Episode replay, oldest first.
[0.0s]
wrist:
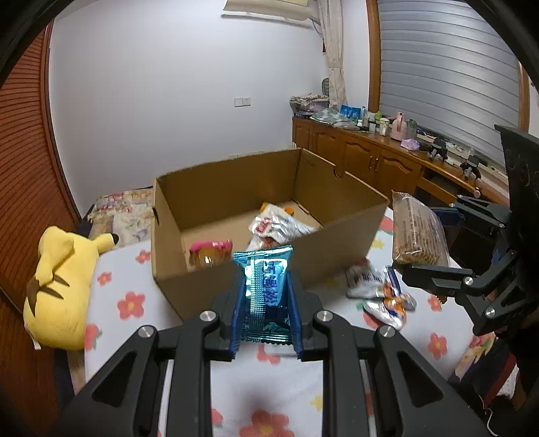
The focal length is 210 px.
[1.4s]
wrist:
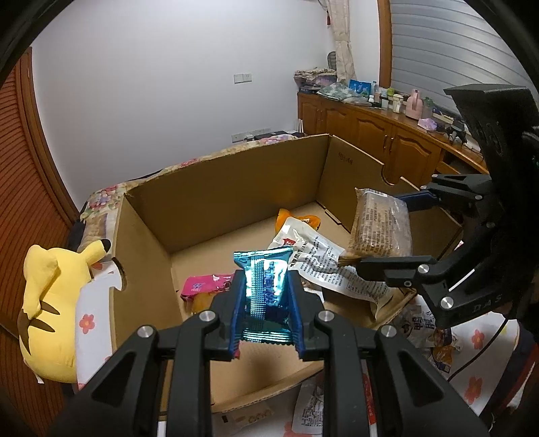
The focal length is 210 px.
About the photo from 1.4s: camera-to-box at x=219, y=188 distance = 0.27 m
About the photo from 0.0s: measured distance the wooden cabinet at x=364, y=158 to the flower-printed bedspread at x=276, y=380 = 1.63 m
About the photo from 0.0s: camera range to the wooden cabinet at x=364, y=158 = 1.46 m
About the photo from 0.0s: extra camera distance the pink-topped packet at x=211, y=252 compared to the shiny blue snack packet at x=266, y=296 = 0.20 m
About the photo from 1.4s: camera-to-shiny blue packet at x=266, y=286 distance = 0.12 m
